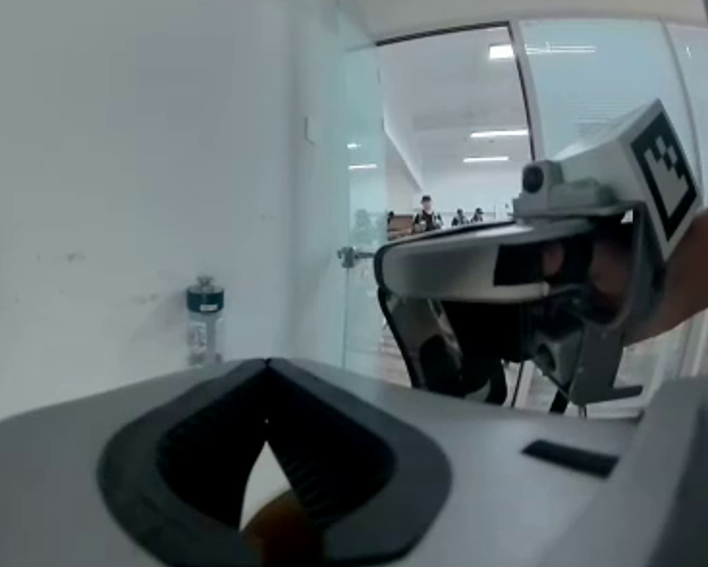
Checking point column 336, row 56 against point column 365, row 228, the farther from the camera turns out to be point column 365, row 228.
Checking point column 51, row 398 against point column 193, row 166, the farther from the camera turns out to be point column 193, row 166.
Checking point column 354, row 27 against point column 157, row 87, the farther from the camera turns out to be point column 354, row 27.
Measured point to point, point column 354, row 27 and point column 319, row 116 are 93.8 cm apart.
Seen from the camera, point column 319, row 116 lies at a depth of 95.0 cm.
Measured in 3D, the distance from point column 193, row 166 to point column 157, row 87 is 16.1 cm.
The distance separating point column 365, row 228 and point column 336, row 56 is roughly 85.4 cm.
